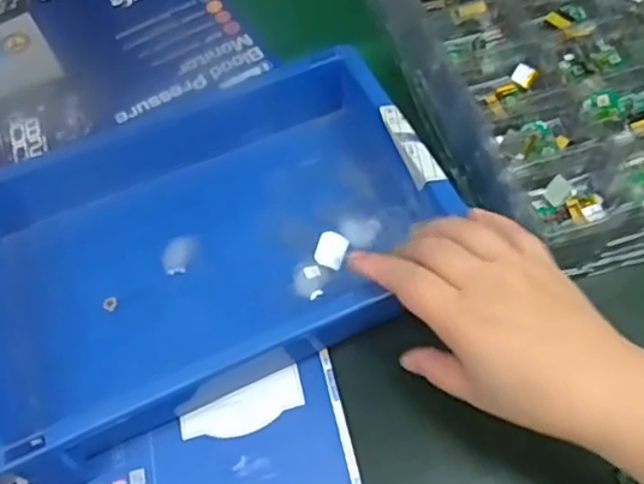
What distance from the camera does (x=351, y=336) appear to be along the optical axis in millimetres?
449

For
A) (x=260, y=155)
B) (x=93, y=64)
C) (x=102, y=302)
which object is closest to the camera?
(x=102, y=302)

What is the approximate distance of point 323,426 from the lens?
42.5cm

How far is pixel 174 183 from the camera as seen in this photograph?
50.6cm

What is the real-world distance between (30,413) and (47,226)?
127mm

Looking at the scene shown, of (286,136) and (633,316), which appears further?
(286,136)

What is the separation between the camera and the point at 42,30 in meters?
0.65

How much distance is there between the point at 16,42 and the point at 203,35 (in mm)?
177

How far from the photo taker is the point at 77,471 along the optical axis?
1.350ft

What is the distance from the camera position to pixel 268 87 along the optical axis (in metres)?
0.51

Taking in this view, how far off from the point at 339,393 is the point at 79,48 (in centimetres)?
41.4

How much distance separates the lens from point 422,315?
1.188 ft

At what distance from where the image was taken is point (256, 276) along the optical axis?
0.47 metres

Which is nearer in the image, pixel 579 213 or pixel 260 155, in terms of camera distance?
pixel 579 213

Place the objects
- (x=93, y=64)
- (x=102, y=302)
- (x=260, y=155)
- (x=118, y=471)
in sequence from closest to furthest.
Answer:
1. (x=118, y=471)
2. (x=102, y=302)
3. (x=260, y=155)
4. (x=93, y=64)

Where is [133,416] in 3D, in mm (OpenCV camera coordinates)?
(-116, 107, 434)

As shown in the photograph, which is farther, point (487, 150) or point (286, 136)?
point (286, 136)

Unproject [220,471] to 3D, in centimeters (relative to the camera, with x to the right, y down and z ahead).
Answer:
(-6.0, 13.7, 41.9)

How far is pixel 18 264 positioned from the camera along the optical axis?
18.43 inches

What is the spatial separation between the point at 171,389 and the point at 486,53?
13.30 inches

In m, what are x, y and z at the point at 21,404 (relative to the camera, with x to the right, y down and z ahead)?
(-0.183, 0.098, 0.430)

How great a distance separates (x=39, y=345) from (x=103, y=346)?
39 millimetres

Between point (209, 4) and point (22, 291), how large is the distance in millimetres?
330
